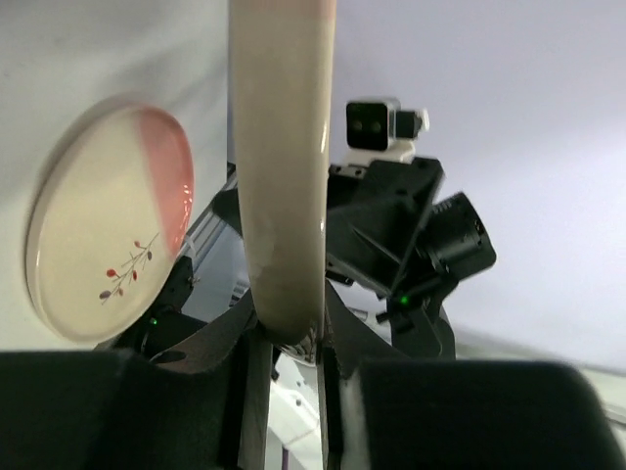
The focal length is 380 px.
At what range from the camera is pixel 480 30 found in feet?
1.366

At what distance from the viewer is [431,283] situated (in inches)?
13.80

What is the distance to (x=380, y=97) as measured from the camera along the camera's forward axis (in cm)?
49.0

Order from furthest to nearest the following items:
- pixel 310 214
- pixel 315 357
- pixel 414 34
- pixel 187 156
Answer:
pixel 414 34 → pixel 187 156 → pixel 315 357 → pixel 310 214

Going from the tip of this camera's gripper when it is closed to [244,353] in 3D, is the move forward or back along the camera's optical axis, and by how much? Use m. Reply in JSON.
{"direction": "back", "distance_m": 0.061}

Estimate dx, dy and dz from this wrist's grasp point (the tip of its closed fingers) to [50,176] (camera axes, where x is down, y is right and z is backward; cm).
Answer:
(-5.6, -16.0, -9.1)

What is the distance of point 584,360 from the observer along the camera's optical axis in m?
0.727

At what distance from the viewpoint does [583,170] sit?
48.5 cm

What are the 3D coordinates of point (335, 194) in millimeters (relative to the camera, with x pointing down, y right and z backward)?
(-35, 19, -315)

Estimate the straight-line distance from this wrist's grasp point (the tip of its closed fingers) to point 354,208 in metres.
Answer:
0.087

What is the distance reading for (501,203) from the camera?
0.546m

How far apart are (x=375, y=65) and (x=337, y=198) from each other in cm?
24.4

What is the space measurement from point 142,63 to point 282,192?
0.950 ft

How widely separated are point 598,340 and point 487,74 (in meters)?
0.548

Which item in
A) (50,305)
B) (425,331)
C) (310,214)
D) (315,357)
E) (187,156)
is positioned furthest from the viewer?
(187,156)

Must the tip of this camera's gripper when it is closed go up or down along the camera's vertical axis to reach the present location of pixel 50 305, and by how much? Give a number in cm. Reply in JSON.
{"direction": "down", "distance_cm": 3.1}

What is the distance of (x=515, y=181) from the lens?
51.8 centimetres

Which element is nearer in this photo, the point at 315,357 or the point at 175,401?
the point at 175,401

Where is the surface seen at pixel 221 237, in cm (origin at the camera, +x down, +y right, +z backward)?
(0.0, -14.4, -61.4)

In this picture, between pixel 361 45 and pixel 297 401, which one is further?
pixel 361 45

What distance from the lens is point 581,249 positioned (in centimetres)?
56.8

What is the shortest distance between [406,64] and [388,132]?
197mm

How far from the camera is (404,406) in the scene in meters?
0.031

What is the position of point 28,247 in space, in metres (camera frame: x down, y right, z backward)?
(0.006, -0.180, -0.241)

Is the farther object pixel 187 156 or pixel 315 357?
pixel 187 156

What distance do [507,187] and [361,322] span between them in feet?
1.672

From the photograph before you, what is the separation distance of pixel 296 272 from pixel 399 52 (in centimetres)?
44.1
